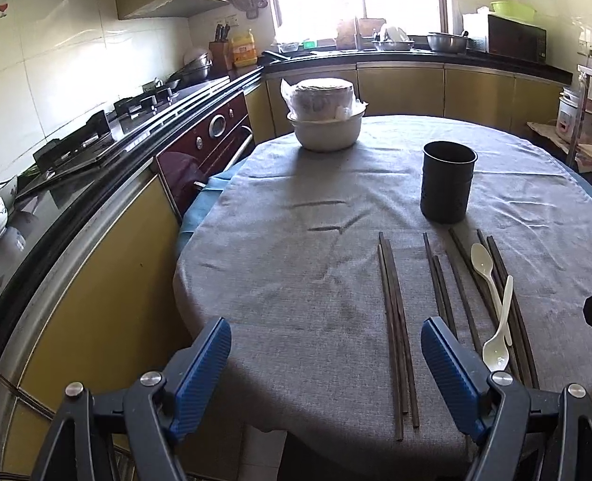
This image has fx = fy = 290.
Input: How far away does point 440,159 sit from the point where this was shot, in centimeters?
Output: 38.7 centimeters.
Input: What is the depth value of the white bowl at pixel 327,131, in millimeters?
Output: 595 millimeters.
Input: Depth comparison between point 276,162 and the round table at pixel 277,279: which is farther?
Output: Point 276,162.
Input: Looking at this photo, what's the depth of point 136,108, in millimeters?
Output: 766 millimeters.
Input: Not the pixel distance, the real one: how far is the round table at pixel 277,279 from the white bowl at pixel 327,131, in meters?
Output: 0.378 meters.
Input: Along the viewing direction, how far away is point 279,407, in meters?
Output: 0.241 meters.
